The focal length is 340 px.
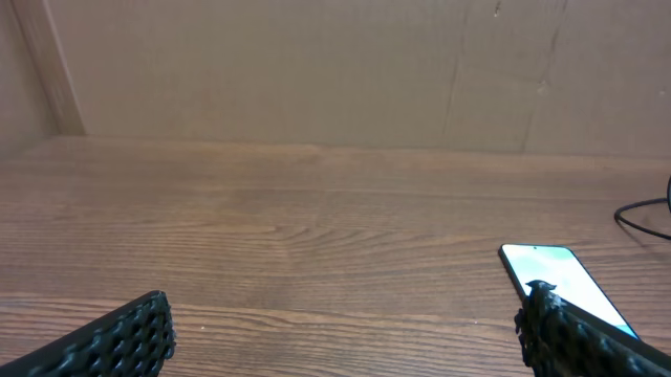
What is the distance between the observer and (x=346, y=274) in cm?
34.1

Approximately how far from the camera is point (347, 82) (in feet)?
1.864

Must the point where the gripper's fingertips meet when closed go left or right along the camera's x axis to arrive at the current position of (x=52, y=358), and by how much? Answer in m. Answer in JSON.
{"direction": "left", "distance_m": 0.048}

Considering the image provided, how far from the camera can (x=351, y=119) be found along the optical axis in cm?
59.9

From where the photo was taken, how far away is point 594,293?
312mm

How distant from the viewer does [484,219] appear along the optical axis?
428 millimetres

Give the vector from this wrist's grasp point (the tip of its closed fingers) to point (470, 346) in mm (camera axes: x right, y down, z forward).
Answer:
(109, 93, 178)

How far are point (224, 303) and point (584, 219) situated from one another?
438mm

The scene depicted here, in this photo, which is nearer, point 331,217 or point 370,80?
point 331,217

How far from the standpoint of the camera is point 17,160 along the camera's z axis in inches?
21.70

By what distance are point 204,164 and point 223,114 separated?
11.1cm

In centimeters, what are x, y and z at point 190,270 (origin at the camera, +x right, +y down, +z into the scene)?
(-14.7, 8.2, 34.2)

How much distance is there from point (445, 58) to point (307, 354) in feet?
1.575

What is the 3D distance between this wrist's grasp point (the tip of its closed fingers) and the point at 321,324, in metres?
0.211

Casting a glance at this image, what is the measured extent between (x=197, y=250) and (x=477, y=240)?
313mm

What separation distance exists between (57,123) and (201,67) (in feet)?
1.027

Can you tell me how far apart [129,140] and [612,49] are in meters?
0.831

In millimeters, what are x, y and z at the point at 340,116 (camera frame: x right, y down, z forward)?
(6, -127, 597)

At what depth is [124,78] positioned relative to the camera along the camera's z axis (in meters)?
0.585

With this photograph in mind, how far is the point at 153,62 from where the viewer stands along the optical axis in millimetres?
569

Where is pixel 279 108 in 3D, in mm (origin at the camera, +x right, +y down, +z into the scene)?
(-100, -141, 595)

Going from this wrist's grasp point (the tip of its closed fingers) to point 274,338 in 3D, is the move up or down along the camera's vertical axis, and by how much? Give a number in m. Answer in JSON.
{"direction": "down", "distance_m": 0.088}

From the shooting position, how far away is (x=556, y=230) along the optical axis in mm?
408

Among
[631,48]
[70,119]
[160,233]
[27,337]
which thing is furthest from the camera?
[70,119]

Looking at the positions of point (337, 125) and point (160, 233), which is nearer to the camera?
point (160, 233)

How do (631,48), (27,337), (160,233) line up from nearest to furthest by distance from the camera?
(27,337), (160,233), (631,48)

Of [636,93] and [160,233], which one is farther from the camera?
[636,93]
